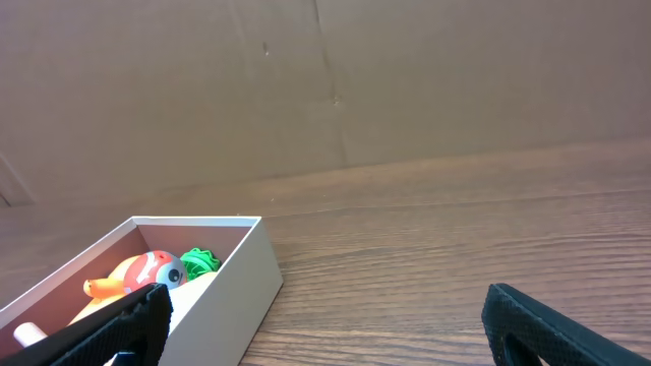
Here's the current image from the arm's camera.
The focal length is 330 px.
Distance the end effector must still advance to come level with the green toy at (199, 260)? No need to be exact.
23 cm
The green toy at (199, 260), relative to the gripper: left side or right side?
left
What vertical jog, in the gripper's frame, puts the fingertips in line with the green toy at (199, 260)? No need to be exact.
16 cm down
